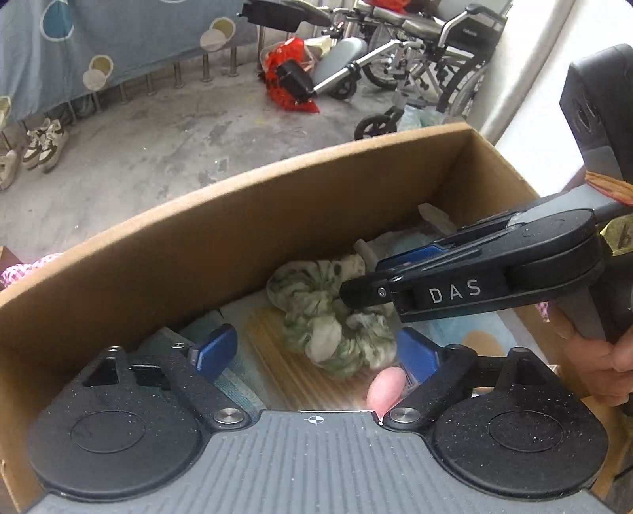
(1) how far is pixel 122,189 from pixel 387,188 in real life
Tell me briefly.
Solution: The 3D distance between pixel 387,188 and pixel 122,189 comes to 943 mm.
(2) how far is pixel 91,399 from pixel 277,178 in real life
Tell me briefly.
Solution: The 3D distance between pixel 277,178 and pixel 91,399 comes to 122 mm.
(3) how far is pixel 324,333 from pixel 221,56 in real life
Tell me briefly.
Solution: The 3D distance between pixel 221,56 and pixel 324,333 comes to 1535 mm.
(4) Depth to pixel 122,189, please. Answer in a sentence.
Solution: Seen from the camera, pixel 122,189 lies at a depth of 813 mm.
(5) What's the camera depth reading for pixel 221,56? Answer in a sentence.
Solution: In this image, the depth of pixel 221,56 is roughly 1166 mm.
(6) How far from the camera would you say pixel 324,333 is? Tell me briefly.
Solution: The camera depth at pixel 324,333 is 168 mm.
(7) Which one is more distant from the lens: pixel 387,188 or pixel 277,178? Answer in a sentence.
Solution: Between pixel 387,188 and pixel 277,178, the one lying at greater depth is pixel 387,188.
